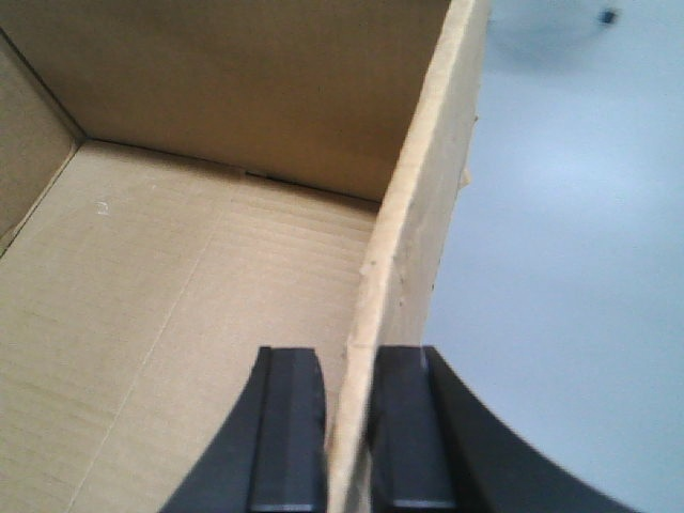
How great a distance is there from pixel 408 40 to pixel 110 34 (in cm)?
17.3

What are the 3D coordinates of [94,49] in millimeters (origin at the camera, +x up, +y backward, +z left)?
(113, -317, 147)

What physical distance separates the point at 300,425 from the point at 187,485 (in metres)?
0.020

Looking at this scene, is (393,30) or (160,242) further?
(160,242)

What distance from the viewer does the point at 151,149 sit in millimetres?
401

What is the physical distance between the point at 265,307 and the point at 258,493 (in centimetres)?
25.4

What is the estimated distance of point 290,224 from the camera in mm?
352

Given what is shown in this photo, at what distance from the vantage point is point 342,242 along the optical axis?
0.339 metres

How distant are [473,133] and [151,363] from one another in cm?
48.7

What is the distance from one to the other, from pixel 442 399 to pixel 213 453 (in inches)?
1.54

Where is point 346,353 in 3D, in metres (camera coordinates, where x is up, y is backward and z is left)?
(-0.022, -0.102, -0.001)

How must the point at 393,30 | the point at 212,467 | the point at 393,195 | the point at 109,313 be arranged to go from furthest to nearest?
the point at 109,313, the point at 393,30, the point at 393,195, the point at 212,467

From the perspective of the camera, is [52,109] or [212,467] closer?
[212,467]

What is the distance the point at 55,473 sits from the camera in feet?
0.930

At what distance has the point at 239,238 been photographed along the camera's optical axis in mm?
350

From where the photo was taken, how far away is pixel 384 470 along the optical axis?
0.244 ft

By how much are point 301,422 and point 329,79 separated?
0.728 ft

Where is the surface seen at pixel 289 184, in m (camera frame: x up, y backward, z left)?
(0.038, -0.369, 0.036)

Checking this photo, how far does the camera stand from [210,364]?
1.006 feet

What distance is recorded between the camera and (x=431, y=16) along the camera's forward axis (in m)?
0.218

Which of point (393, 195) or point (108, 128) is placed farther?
point (108, 128)

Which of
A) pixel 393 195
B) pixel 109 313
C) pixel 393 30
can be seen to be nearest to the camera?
pixel 393 195

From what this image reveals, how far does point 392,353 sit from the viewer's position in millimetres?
109
